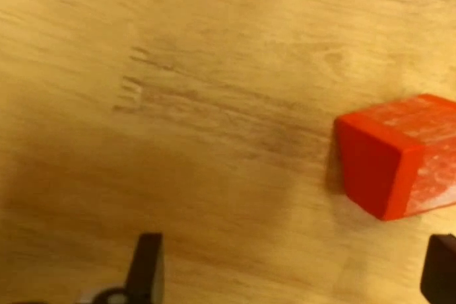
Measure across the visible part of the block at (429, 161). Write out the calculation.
True size ≈ 4.3 cm
Edges: (414, 95), (440, 207)
Apparent size = √((440 − 414)² + (207 − 95)²) = 115 px
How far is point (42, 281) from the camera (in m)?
0.164
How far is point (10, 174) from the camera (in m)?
0.156
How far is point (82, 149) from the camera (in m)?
0.159
